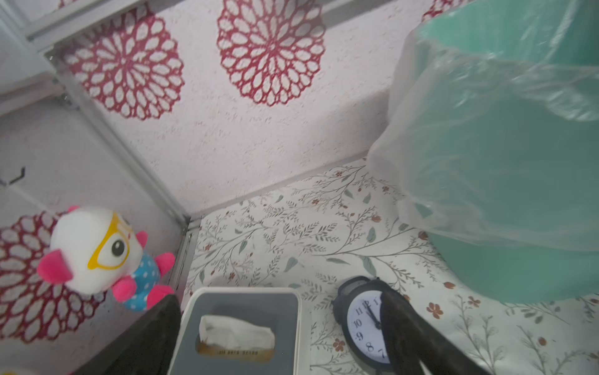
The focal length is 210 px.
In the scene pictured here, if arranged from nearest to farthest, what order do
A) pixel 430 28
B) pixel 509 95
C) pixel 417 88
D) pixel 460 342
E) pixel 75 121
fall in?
pixel 509 95 → pixel 417 88 → pixel 430 28 → pixel 460 342 → pixel 75 121

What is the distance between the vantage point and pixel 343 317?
10.32 inches

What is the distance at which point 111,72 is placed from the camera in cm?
37.7

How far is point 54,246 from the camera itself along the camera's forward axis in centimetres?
26.2

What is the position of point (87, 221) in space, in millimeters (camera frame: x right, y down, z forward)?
(-277, 48, 295)

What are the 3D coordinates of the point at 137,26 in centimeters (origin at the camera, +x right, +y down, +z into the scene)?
(-24.2, -24.6, 34.5)

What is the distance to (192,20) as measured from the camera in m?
0.349

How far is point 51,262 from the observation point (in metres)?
0.246

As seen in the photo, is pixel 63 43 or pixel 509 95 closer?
pixel 509 95

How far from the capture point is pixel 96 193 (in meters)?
0.395

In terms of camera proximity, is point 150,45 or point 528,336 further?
point 150,45

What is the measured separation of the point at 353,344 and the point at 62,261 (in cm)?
36.0

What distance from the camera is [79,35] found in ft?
1.109

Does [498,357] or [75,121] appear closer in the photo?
[498,357]

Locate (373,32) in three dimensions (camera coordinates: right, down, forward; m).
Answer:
(0.166, -0.267, 0.390)

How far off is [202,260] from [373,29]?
54.7 cm

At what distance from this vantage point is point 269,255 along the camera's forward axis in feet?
1.329

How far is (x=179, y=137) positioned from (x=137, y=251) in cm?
23.1

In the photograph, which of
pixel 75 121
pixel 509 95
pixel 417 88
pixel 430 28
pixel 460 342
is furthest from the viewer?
pixel 75 121

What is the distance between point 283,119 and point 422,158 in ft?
1.117

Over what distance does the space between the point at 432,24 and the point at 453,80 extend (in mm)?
118

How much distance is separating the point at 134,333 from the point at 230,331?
0.241 meters

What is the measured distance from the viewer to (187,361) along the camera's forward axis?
10.38 inches
